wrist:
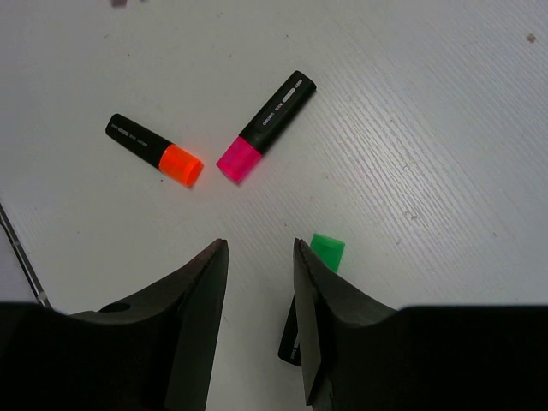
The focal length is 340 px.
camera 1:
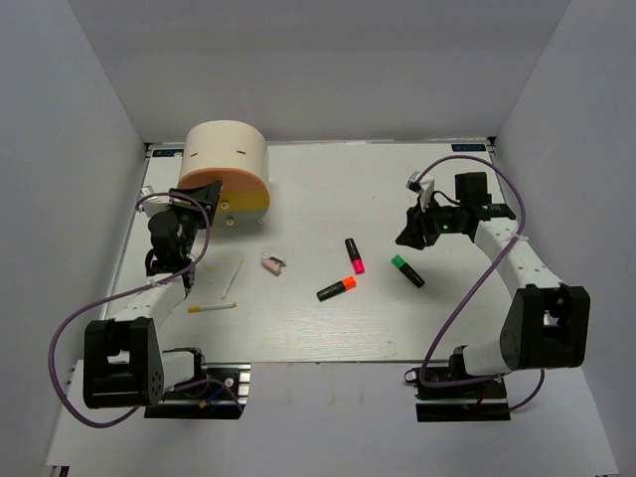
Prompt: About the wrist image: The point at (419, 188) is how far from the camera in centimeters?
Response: It's about 26.0 centimeters away.

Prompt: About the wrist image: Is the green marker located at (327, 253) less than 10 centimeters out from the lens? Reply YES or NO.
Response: NO.

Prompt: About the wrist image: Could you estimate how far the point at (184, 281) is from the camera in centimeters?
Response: That's 9.6 centimeters.

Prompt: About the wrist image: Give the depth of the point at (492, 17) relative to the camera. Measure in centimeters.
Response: I'd say 25.4 centimeters.

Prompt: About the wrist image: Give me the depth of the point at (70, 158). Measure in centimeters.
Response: It's about 34.2 centimeters away.

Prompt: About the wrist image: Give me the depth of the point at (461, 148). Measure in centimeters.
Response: 25.4 centimeters or so.

